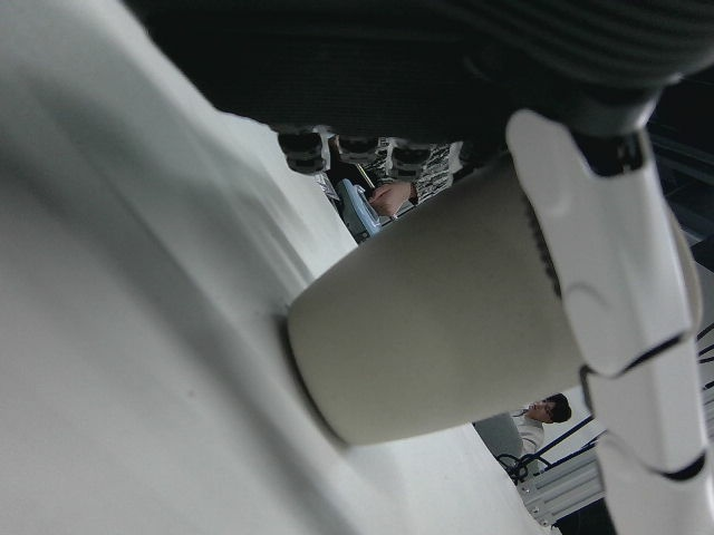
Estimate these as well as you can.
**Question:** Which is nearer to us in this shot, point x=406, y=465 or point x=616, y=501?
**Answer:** Point x=616, y=501

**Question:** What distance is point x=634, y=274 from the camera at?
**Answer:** 7.4cm

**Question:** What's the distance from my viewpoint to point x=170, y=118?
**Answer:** 17.9cm

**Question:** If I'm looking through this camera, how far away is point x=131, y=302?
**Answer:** 9.8cm

